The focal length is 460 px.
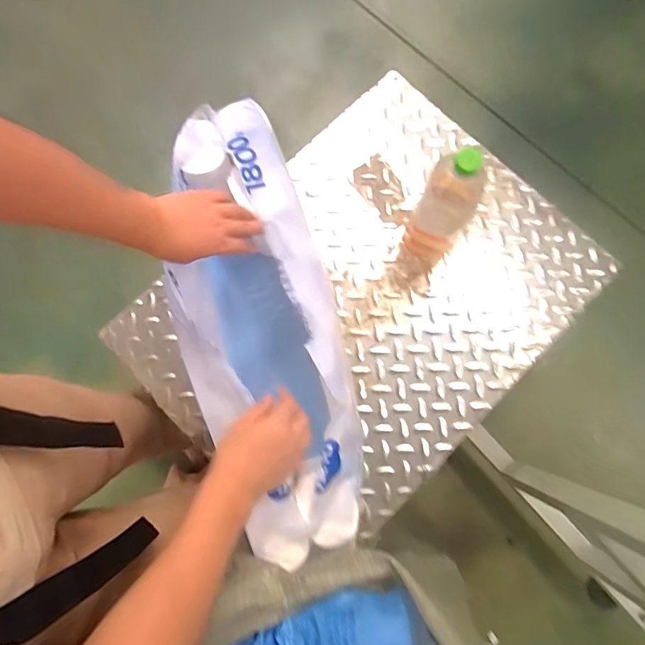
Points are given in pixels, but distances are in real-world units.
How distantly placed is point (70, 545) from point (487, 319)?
2.032 feet

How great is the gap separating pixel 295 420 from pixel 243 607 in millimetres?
179

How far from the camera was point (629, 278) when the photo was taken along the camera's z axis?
1.312m

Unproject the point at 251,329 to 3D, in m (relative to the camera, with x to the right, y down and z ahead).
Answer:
(-0.109, 0.010, 0.705)

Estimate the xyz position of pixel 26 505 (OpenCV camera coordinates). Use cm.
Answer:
(-22.3, 13.8, 34.7)

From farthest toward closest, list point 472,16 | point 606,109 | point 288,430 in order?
point 472,16
point 606,109
point 288,430

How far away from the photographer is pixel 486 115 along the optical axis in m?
1.364

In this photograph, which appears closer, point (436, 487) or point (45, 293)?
point (436, 487)

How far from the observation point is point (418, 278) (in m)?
0.718

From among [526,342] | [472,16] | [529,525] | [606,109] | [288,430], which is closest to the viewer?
[288,430]

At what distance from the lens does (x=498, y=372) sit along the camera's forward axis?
690 mm

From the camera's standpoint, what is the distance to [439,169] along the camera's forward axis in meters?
0.615

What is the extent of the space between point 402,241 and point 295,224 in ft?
0.729

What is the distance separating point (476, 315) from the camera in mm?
713

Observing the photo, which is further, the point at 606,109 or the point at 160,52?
the point at 160,52

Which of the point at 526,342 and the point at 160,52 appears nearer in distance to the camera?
the point at 526,342

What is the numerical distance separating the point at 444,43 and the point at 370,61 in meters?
0.210

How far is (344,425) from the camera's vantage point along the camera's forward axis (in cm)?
50.0

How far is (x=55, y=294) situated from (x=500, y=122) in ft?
4.730

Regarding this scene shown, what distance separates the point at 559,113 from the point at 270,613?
1.504 m

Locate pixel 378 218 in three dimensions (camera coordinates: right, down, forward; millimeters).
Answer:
(89, -167, 739)

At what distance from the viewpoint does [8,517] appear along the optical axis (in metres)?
0.326

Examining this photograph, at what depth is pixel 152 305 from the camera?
708mm
